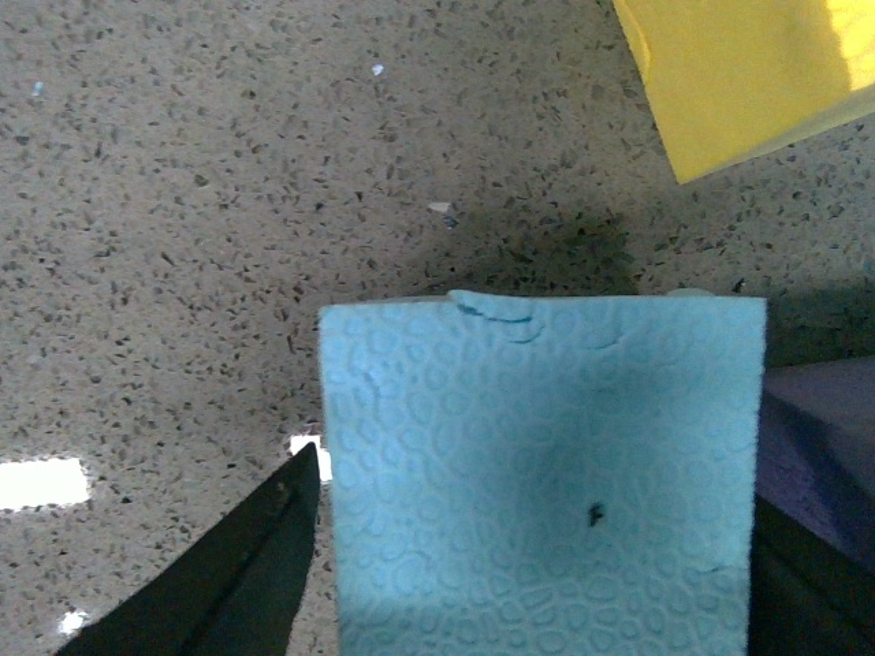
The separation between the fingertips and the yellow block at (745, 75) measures 3.0 inches.
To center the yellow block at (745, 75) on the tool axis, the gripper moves 1.5 inches right and 2.5 inches up.
